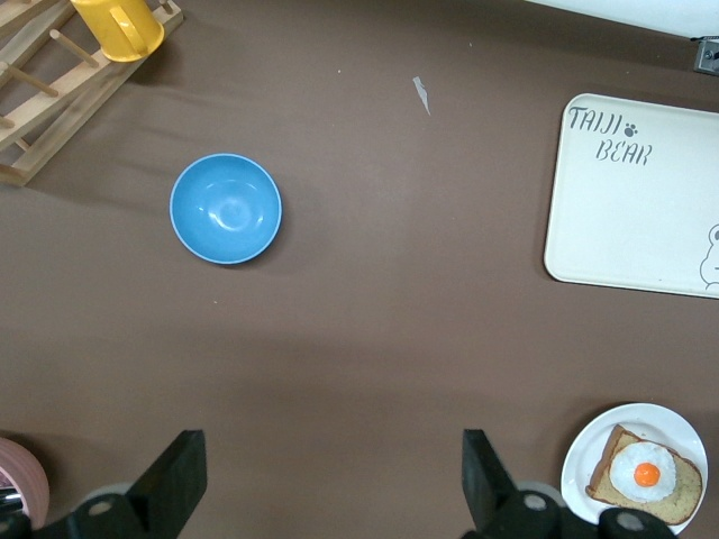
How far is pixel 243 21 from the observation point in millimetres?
563

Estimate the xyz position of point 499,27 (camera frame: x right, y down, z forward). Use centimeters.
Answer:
(18.6, -33.8, 59.0)

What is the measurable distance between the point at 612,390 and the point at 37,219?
32.78 inches

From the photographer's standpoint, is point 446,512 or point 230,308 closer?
point 230,308

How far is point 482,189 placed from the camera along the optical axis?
603mm

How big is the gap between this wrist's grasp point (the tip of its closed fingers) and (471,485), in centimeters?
5.3

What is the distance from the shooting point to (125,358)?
582 millimetres

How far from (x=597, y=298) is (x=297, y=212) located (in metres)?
0.45

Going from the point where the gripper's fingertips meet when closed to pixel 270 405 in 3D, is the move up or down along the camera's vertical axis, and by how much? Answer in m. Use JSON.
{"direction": "down", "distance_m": 0.120}

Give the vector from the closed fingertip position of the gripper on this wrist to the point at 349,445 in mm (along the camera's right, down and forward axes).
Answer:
(-9, 179, 449)

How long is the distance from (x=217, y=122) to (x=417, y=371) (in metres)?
0.43

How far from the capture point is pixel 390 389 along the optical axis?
61.2 cm

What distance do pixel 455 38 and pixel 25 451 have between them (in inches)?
30.54

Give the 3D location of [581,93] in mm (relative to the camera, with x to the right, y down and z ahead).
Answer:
(305, -254, 605)

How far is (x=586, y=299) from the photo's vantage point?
62.6cm

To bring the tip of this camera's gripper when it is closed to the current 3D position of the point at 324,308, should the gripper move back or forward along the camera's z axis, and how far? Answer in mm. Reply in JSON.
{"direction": "forward", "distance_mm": 433}

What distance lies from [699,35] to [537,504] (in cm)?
77.3

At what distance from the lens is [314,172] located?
584 mm

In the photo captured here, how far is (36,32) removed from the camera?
1.734 ft

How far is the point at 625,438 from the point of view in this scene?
61.4cm

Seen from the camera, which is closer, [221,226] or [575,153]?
[221,226]

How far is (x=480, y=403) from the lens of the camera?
62.4cm

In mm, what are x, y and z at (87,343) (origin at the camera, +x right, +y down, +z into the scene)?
(-369, 91, 576)

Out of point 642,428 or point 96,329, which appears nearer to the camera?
point 96,329

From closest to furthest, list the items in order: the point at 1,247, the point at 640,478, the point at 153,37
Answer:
the point at 153,37
the point at 1,247
the point at 640,478

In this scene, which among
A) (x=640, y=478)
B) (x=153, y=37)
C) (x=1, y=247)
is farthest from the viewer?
(x=640, y=478)

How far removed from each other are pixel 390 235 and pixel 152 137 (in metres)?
0.34
